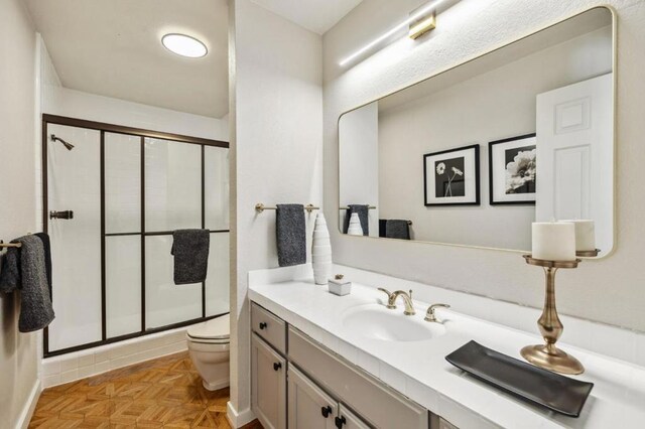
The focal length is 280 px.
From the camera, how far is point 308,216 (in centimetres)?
196

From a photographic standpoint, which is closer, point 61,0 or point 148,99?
point 61,0

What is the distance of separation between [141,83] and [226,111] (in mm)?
899

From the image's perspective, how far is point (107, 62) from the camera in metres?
2.17

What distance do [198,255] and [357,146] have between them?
1.78 metres

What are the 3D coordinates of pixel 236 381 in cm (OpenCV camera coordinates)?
(-51, 99, 165)

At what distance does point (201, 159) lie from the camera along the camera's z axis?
297 centimetres

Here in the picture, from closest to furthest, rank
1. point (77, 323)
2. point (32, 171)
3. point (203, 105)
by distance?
1. point (32, 171)
2. point (77, 323)
3. point (203, 105)

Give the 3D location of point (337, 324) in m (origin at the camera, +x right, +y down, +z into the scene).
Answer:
(0.06, 0.43, 1.09)

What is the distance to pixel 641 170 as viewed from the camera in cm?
81

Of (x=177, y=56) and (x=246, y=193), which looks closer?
(x=246, y=193)

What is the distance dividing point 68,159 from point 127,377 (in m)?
1.89

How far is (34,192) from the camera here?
6.11 feet

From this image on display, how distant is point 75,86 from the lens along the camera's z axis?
2.54 meters

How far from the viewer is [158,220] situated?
2.78 meters

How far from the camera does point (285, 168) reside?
1.83m

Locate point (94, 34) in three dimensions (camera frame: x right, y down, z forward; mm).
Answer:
(-1507, -1188, 1836)

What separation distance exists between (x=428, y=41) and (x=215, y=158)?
242cm

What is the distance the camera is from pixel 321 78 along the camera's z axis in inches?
79.5

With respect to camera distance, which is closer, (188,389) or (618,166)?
(618,166)

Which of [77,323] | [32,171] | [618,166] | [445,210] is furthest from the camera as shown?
[77,323]

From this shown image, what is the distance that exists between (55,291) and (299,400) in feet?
8.16

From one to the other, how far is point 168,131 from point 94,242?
1.39 m
